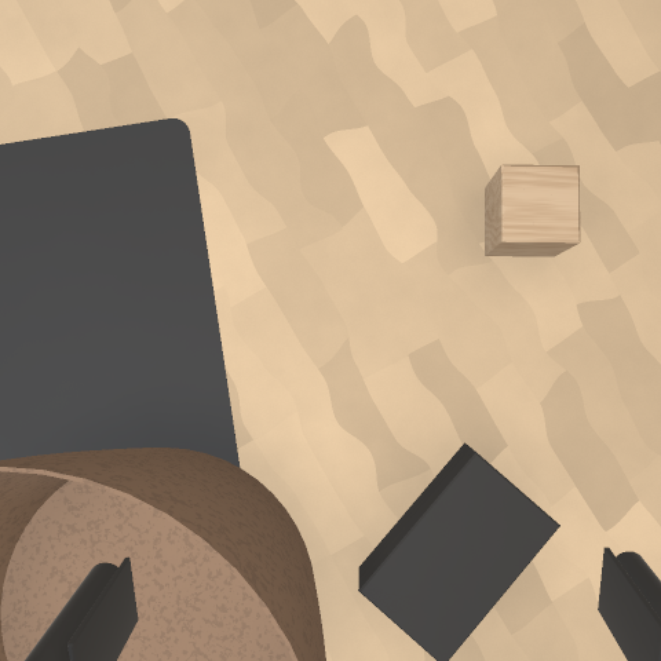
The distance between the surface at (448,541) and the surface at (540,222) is 16.9 cm.
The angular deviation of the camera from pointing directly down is 5°.
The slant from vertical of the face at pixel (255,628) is 90°.
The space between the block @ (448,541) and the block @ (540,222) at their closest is 10.8 cm.
